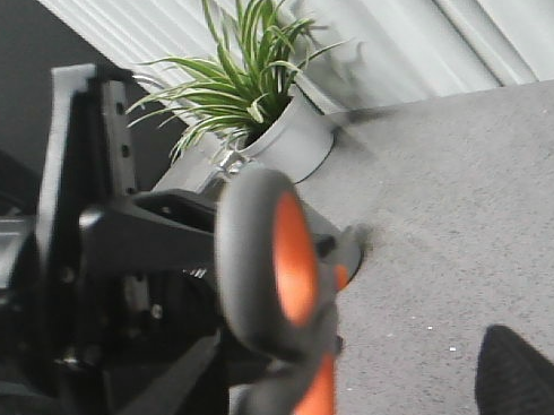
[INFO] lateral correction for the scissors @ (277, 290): Left
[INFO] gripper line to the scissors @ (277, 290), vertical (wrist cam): Up 2 centimeters
